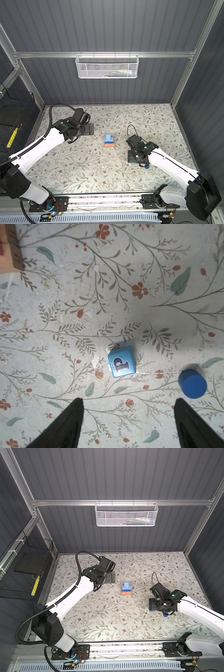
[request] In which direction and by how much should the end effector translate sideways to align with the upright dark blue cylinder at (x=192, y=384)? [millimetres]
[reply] right: 79 millimetres
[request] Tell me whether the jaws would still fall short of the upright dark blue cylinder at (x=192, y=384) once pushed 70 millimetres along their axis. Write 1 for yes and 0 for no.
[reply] 0
